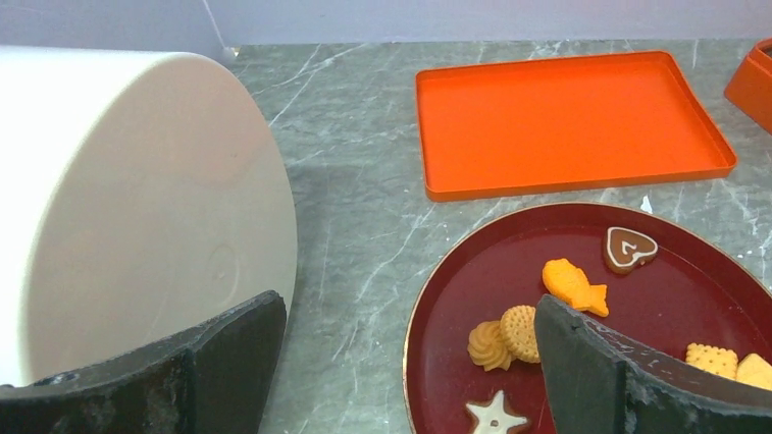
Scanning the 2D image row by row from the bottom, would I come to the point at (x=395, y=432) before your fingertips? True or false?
true
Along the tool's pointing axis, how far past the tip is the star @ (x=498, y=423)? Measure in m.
0.021
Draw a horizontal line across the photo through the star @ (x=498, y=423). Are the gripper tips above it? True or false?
true
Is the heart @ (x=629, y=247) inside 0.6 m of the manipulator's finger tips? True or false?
true
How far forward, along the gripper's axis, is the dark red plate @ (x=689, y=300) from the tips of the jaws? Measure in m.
0.123
